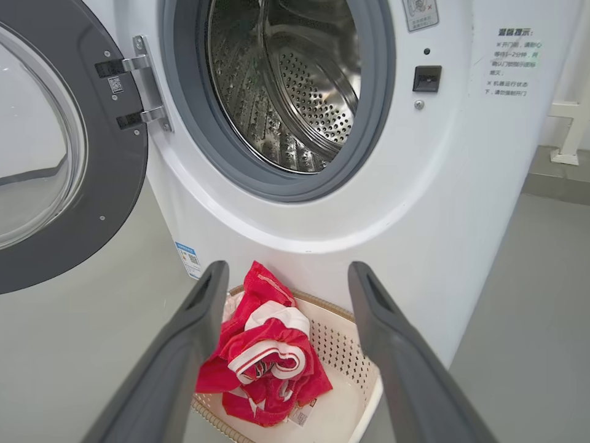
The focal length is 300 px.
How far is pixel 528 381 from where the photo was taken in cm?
52.7

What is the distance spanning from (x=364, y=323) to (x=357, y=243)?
13.35 inches

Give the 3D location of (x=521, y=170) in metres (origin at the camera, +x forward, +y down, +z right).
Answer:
(0.285, -0.046, 0.205)

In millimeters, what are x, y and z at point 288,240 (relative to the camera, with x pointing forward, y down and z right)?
(518, 33, -13)

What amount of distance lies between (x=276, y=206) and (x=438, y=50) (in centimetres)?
29.8

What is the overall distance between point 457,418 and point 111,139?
1.845 ft

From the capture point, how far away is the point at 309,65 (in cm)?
77.0

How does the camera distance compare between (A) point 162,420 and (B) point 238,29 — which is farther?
(B) point 238,29

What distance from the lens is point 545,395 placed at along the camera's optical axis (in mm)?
503

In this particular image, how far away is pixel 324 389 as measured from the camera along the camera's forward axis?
51.6cm

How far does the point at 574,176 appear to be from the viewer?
983 mm

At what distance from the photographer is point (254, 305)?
53.4 centimetres

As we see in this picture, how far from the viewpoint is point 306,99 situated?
2.685 feet

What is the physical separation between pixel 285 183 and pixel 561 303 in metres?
0.681

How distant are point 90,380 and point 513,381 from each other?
2.751 ft

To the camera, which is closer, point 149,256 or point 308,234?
point 308,234

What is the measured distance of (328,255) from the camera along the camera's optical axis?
1.524 feet

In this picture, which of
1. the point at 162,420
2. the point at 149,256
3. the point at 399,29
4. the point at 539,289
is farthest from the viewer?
the point at 149,256

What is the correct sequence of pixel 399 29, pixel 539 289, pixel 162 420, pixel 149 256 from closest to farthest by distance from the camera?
pixel 162 420 < pixel 399 29 < pixel 539 289 < pixel 149 256

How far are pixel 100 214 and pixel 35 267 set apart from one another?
132 millimetres

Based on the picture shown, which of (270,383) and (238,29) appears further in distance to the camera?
(238,29)

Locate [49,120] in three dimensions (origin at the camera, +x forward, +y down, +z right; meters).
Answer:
(0.406, -0.142, -0.345)

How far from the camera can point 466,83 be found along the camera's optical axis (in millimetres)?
279
